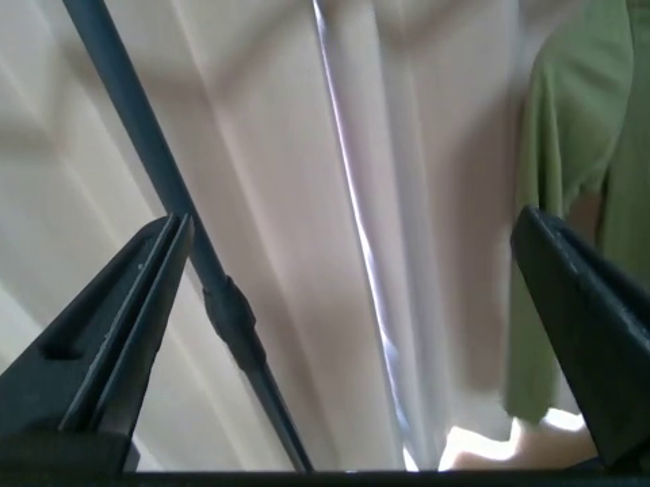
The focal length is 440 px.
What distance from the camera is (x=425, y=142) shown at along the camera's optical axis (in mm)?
541

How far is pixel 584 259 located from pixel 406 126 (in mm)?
406

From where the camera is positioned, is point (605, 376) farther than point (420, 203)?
No

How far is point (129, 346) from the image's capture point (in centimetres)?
10.3

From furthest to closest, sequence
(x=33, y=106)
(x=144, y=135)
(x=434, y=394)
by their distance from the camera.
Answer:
1. (x=434, y=394)
2. (x=33, y=106)
3. (x=144, y=135)

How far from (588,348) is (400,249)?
16.54 inches

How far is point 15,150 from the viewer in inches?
16.03

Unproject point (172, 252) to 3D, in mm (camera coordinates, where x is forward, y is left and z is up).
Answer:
(136, 47, -3)

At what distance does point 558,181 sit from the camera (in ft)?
1.14

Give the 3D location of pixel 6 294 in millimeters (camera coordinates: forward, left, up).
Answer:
(443, 329, -52)

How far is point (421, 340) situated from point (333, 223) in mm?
267

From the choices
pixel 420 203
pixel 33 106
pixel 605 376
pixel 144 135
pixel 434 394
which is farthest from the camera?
pixel 434 394

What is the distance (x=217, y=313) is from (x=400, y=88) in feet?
1.05

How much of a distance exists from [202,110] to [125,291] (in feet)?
1.28

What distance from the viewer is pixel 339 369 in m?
0.74

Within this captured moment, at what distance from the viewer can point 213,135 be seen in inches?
18.94

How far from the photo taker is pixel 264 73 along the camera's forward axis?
426 millimetres

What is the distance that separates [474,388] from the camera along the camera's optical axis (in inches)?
33.32

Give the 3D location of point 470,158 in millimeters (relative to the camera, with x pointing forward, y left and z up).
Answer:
(544, -180, 105)

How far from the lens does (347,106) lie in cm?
43.0

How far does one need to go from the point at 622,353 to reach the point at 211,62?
0.43 metres

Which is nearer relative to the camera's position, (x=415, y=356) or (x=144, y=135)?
(x=144, y=135)
